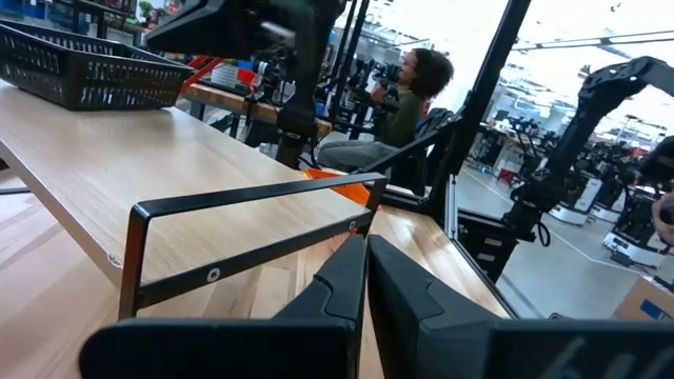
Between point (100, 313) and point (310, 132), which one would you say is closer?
point (100, 313)

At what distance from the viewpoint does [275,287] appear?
40.6 centimetres

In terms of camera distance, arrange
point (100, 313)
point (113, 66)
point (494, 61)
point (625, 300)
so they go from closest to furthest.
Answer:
1. point (100, 313)
2. point (113, 66)
3. point (494, 61)
4. point (625, 300)

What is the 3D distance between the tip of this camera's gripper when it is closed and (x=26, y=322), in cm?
31.5

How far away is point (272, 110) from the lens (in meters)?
1.713

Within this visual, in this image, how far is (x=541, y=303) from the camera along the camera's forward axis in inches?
101.46

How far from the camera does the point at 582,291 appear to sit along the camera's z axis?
3.038 metres

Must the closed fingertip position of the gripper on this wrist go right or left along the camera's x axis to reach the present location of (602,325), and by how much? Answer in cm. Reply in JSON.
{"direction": "right", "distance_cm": 1.7}

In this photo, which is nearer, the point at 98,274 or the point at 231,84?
the point at 98,274

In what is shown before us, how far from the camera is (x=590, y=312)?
2689 mm

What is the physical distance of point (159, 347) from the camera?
1.33 inches

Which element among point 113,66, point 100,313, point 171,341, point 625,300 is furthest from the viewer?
point 625,300

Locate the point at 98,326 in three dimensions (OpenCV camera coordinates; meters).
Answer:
(-0.203, 0.113, 0.284)

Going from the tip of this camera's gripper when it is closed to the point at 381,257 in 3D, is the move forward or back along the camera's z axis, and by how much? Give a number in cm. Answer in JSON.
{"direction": "back", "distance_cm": 2.4}

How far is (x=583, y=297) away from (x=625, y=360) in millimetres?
3669

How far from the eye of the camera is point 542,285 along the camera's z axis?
2.901m

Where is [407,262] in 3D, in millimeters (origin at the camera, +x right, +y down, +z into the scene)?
(16, 17, 82)

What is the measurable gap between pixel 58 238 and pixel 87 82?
17.4 centimetres

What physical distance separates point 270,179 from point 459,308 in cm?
28.7

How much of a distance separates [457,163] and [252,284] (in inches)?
22.47

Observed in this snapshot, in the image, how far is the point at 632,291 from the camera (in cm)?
272.7

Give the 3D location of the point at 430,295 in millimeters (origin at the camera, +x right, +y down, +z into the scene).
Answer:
(18, 20, 66)

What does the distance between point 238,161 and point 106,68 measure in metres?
0.173

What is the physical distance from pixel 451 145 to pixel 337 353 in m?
0.798

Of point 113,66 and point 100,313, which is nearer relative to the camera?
point 100,313

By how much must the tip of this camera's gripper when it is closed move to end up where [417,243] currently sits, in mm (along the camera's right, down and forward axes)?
(138, 77, 536)

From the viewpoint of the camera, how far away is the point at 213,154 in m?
0.346
